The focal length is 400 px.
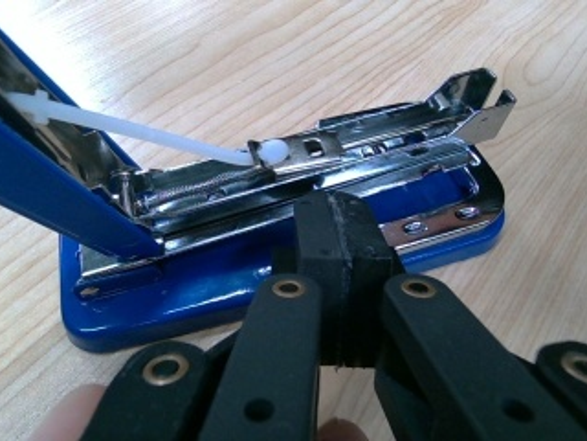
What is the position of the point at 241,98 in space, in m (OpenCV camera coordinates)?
(-0.022, -0.051, 0.165)

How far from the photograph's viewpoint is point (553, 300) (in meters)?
0.120

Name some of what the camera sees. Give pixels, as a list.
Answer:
- stapler [285,228]

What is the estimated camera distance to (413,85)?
0.173 metres

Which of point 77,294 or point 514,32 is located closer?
point 77,294

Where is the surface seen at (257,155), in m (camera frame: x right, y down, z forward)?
(-0.009, -0.017, 0.102)

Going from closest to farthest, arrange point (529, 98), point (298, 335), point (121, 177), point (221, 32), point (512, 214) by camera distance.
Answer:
point (298, 335) < point (121, 177) < point (512, 214) < point (529, 98) < point (221, 32)

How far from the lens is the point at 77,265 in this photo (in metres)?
0.106

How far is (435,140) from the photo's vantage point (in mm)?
114

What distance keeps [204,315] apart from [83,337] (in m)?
0.030

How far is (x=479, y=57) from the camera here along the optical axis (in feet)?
0.609

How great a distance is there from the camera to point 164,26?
0.631ft

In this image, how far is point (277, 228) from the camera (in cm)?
10.6

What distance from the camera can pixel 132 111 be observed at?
158mm

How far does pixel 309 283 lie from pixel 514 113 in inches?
5.65

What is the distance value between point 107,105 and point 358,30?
0.123 m

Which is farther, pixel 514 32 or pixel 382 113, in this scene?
pixel 514 32

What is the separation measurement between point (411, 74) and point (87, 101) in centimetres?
13.9
